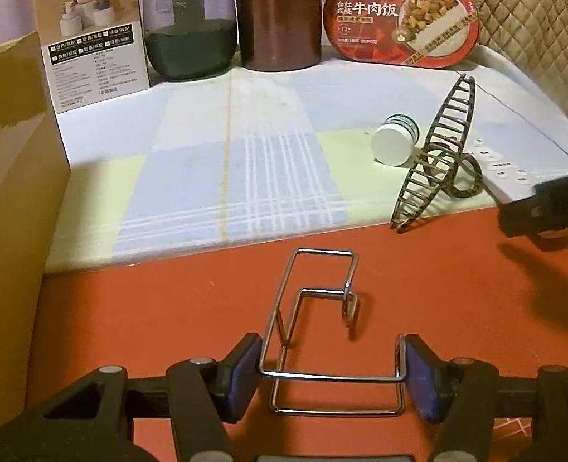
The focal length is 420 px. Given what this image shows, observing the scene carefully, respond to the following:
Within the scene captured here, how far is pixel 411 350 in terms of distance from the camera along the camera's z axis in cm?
12.4

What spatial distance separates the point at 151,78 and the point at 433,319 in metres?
0.50

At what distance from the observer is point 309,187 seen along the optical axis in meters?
0.28

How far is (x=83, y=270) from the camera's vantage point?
0.23 metres

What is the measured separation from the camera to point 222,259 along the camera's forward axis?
9.13 inches

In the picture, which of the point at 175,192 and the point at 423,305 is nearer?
the point at 423,305

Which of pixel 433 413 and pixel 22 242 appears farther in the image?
pixel 22 242

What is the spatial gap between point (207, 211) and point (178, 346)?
10.7 centimetres

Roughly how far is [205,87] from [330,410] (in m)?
0.42

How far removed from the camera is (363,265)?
22.0 centimetres

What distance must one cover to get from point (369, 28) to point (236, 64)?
7.38 inches

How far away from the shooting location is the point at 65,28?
1.338 feet

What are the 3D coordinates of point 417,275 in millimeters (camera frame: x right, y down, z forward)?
(70, 23, 210)

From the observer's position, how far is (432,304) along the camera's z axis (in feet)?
0.63

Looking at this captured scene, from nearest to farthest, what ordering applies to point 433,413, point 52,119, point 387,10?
point 433,413 < point 52,119 < point 387,10

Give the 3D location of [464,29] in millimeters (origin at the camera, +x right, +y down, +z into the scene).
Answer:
(228, -268, 462)

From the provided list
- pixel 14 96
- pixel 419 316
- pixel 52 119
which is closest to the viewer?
pixel 419 316

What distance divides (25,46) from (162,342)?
0.23 metres

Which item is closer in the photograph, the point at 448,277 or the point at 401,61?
the point at 448,277

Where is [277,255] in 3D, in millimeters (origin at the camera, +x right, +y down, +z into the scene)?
(-4, 14, 231)

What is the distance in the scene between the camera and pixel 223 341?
0.19 meters

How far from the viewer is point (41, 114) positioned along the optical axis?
0.866ft

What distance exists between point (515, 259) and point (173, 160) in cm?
26.3
